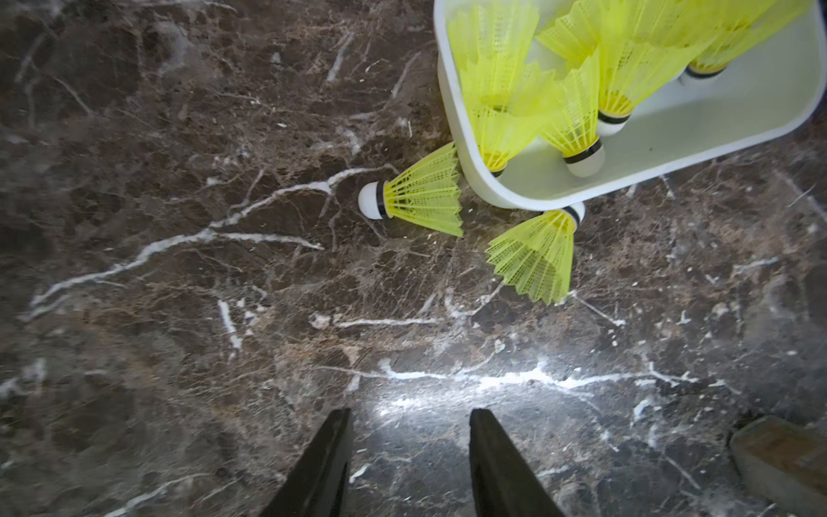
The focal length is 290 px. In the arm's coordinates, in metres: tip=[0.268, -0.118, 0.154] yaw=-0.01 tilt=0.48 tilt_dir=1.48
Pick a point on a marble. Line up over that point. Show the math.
Marble: at (213, 307)
Spot straight below the gripper: (402, 325)
Error right in the image ≈ -0.151 m
Error up in the image ≈ 0.016 m
Image right, in the arm's axes = (cos(yaw), sin(yaw)) = (cos(-0.01), sin(-0.01)) = (1.000, -0.010)
Image up, in the arm's axes = (-sin(yaw), cos(yaw)) = (0.010, 1.000)
Move = error right × image right + error up × image up = -0.151 × (1.000, -0.010) + 0.016 × (0.010, 1.000) = (-0.151, 0.018) m
Goal = tip + move = (0.268, -0.118) + (-0.151, 0.018) = (0.117, -0.100) m
Length of the move = √((-0.151)² + 0.018²) = 0.152 m
Lined up to begin with (within 0.02 m)? 0.152 ≥ 0.02, so no
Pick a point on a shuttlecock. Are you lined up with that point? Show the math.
Shuttlecock: at (418, 198)
Spot straight below the gripper: (402, 325)
Error right in the image ≈ 0.010 m
Error up in the image ≈ 0.090 m
Image right, in the arm's axes = (cos(yaw), sin(yaw)) = (cos(-0.01), sin(-0.01)) = (1.000, -0.010)
Image up, in the arm's axes = (-sin(yaw), cos(yaw)) = (0.010, 1.000)
Move = error right × image right + error up × image up = 0.010 × (1.000, -0.010) + 0.090 × (0.010, 1.000) = (0.011, 0.090) m
Goal = tip + move = (0.268, -0.118) + (0.011, 0.090) = (0.279, -0.028) m
Length of the move = √(0.011² + 0.090²) = 0.091 m
Lined up (within 0.02 m)? 0.091 ≥ 0.02, so no
